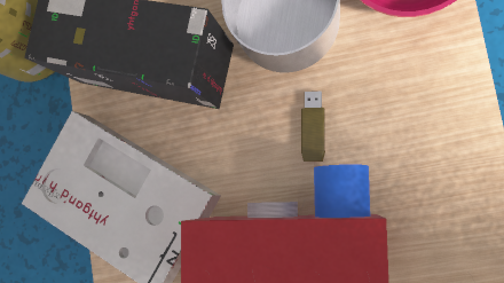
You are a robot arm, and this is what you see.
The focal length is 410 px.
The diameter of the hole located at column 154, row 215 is 14 millimetres.
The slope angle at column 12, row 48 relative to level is 90°.
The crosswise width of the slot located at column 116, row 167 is 23 millimetres.
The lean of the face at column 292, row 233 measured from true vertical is 90°.
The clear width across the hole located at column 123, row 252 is 8 millimetres.
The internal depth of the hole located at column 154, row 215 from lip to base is 4 millimetres.
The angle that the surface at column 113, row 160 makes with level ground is 0°.
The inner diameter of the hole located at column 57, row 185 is 26 millimetres.
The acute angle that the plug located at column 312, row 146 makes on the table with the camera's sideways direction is 89°.
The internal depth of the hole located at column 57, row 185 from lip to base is 3 millimetres.
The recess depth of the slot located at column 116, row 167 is 7 millimetres.
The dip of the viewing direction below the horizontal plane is 75°.
